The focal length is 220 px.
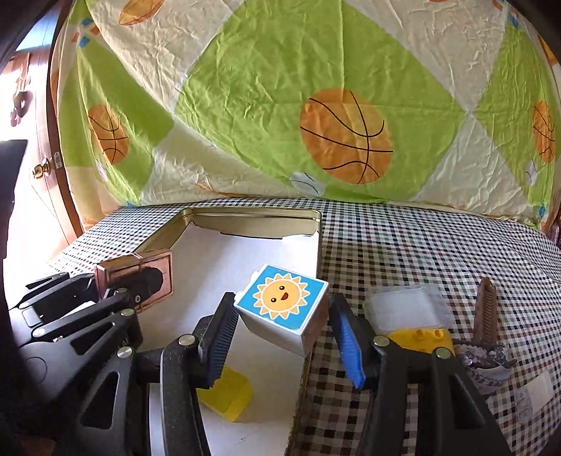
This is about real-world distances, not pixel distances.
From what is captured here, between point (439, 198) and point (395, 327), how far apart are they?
0.32 m

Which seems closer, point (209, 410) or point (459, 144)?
point (209, 410)

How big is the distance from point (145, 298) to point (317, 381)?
0.452 feet

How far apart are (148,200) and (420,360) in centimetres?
52.7

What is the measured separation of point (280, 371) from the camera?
136 mm

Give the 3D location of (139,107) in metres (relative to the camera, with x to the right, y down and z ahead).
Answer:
(-0.295, -0.258, 0.342)

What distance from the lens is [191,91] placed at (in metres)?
0.31

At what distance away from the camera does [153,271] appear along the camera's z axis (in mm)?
140

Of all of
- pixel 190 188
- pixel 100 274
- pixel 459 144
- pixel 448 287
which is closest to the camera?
pixel 100 274

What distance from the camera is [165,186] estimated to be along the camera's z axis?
16.74 inches

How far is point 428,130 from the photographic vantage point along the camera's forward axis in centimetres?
28.3

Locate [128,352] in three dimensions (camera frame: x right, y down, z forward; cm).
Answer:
(-5.9, 4.6, 5.9)

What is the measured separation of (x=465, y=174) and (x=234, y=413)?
0.48 metres

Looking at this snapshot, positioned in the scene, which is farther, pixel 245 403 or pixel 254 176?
pixel 254 176

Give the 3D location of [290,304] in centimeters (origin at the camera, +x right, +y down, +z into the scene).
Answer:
(0.5, 3.5, 9.7)

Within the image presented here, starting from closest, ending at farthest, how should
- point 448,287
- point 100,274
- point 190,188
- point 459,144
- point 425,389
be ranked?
1. point 425,389
2. point 100,274
3. point 448,287
4. point 459,144
5. point 190,188

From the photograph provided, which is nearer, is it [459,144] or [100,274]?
[100,274]

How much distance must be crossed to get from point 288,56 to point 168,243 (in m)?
0.33

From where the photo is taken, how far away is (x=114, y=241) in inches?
13.08

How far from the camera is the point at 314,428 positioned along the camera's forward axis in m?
0.10

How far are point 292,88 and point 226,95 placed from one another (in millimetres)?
109

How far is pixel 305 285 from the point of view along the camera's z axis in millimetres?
104

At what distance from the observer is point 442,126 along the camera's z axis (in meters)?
0.27
